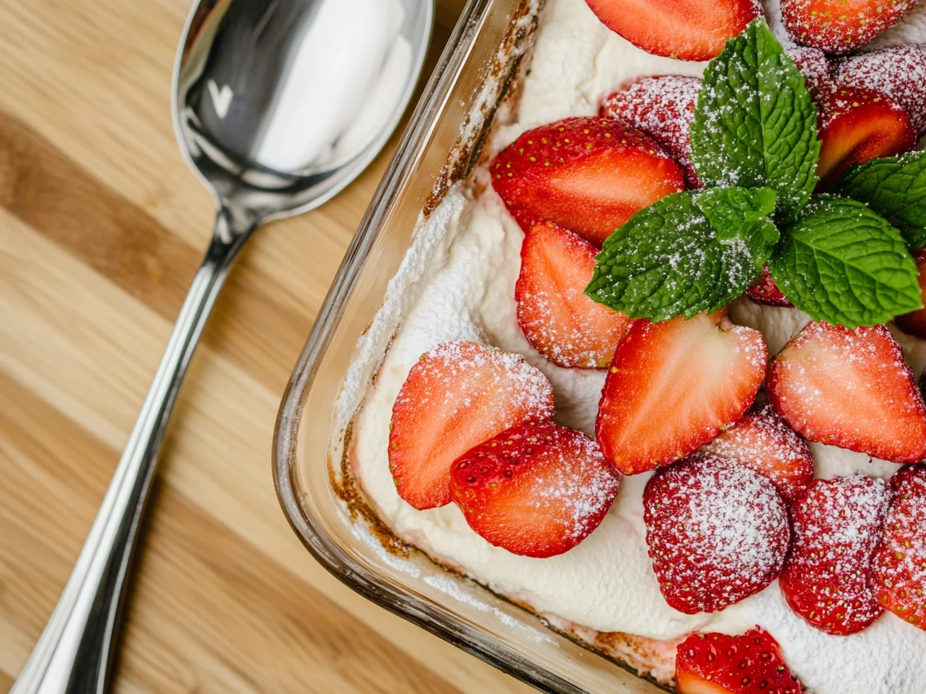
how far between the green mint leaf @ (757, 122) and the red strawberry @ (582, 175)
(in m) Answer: approx. 0.037 m
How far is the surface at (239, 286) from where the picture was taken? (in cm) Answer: approx. 26.3 cm
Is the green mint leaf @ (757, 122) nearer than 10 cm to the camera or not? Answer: no
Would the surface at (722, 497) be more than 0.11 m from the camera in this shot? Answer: yes
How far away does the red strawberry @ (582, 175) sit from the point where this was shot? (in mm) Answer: approx. 224 mm
